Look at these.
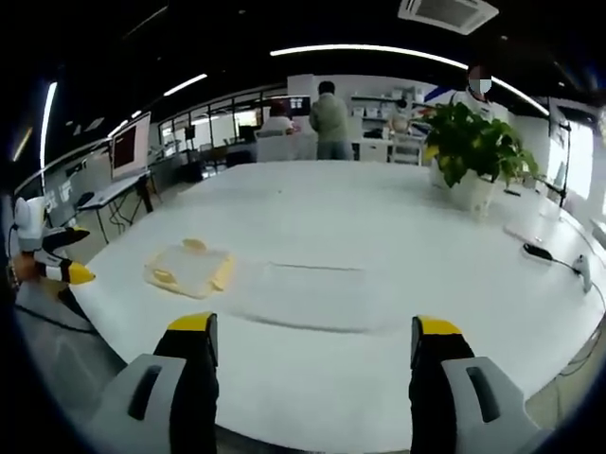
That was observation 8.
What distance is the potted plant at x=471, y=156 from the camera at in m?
Approximately 0.397 m.

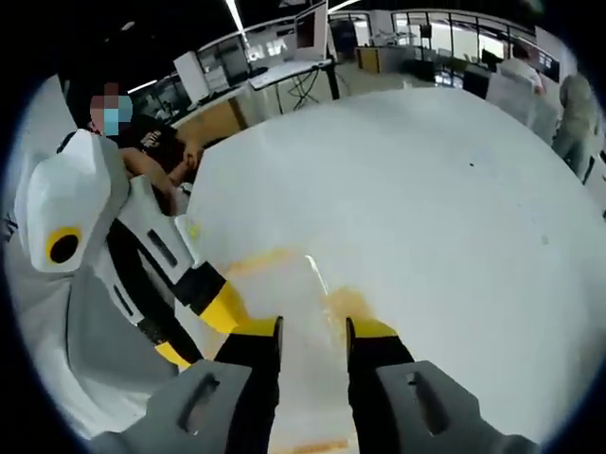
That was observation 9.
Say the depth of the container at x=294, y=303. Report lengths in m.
Roughly 0.224 m.

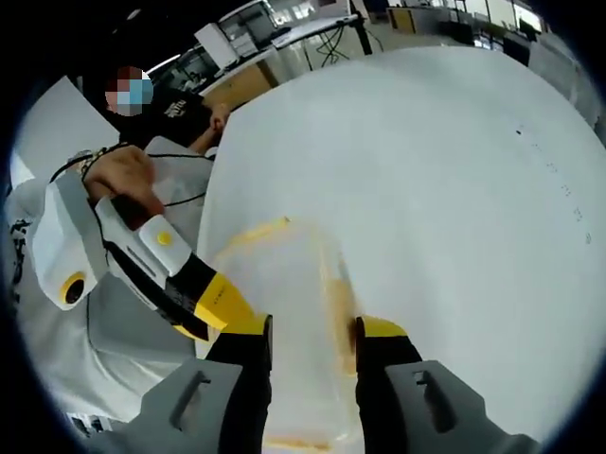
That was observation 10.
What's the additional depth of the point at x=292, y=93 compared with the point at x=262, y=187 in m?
Something like 0.144 m.

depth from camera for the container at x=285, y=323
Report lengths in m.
Roughly 0.195 m from the viewpoint.

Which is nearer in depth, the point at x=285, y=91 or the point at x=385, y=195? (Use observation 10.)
The point at x=385, y=195 sits closer.

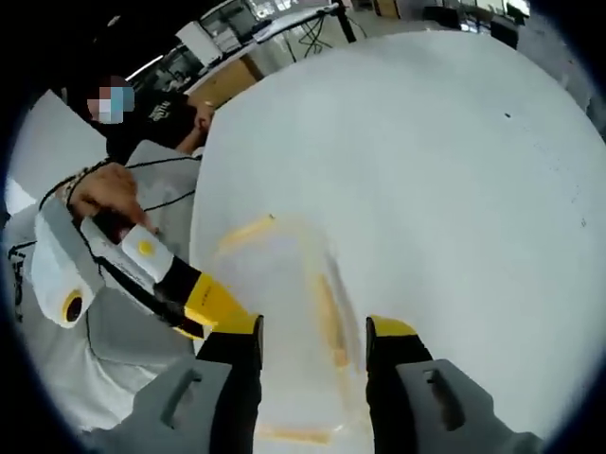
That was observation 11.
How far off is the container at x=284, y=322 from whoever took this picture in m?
That's 0.193 m.

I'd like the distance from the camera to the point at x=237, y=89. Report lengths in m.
Roughly 1.404 m from the viewpoint.

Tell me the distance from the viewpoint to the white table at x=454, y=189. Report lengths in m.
I'd estimate 0.173 m.

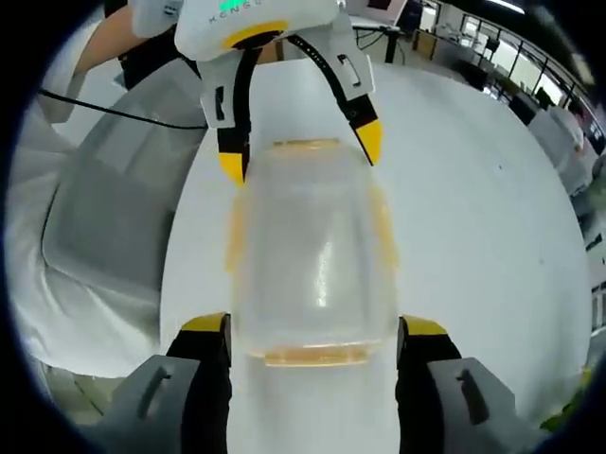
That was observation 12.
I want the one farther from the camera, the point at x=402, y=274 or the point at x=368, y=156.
The point at x=402, y=274 is the farther one.

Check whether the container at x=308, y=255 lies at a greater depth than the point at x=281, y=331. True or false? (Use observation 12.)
true

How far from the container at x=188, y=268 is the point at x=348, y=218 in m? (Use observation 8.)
About 0.352 m apart.

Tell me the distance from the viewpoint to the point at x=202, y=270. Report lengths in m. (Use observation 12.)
It's 0.201 m away.

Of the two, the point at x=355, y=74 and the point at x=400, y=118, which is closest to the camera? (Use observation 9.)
The point at x=400, y=118 is nearer.

